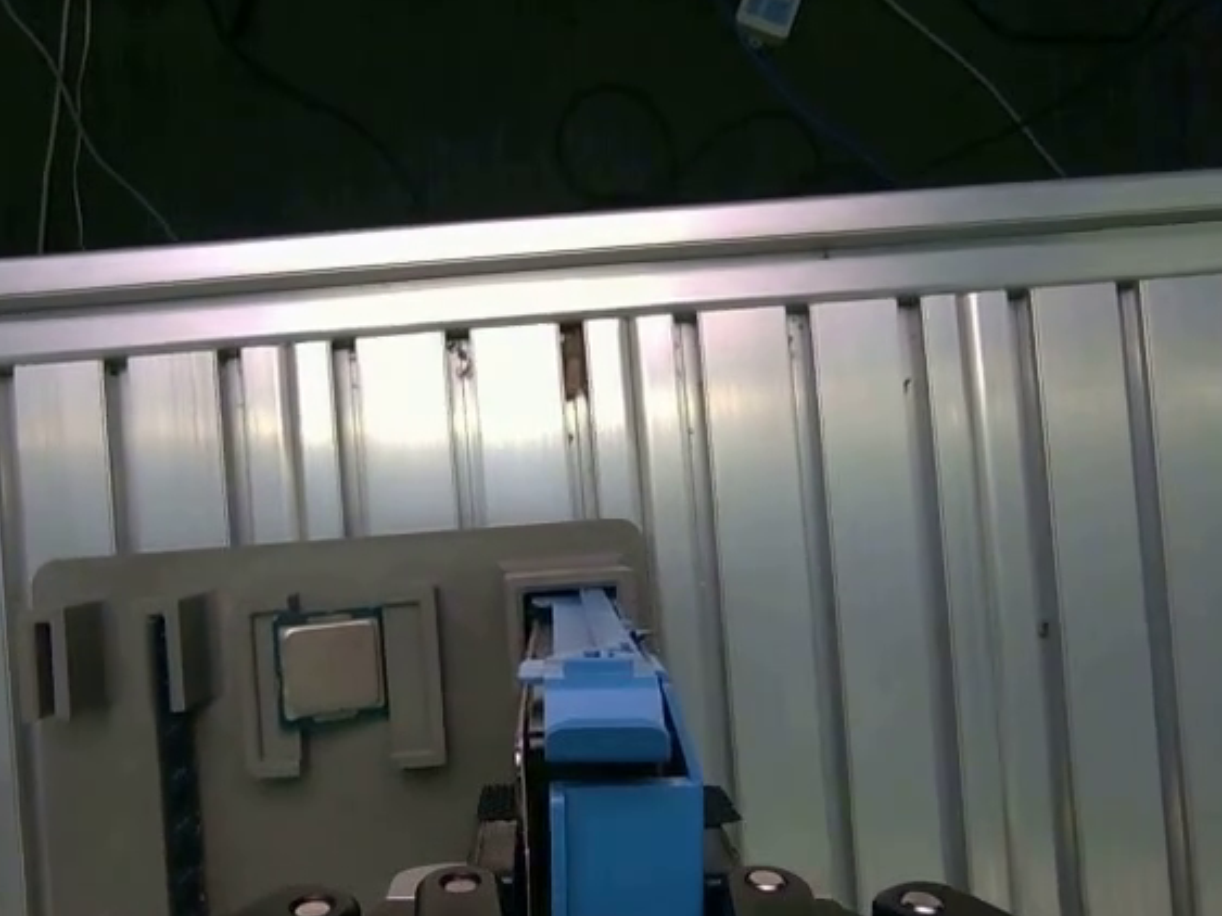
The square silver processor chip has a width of three centimetres.
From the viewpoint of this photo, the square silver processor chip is twenty-eight centimetres away.
